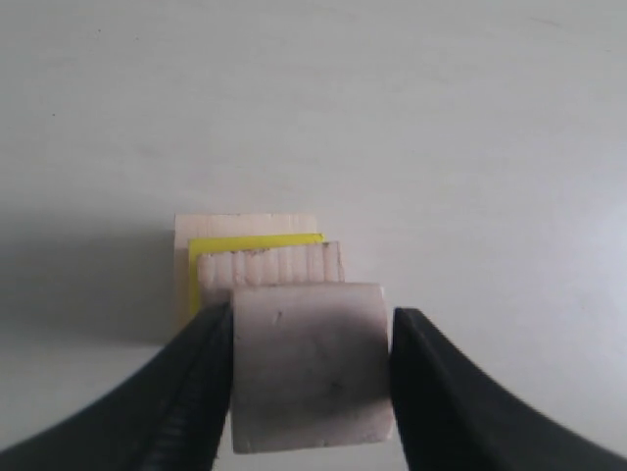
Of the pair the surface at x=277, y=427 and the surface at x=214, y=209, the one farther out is the surface at x=214, y=209.
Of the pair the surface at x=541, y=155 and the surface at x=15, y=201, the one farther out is the surface at x=541, y=155.
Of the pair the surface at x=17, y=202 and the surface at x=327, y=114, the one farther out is the surface at x=327, y=114.
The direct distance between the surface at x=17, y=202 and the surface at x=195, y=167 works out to 11.7 centimeters.
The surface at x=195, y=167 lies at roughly 35.1 centimeters from the camera.
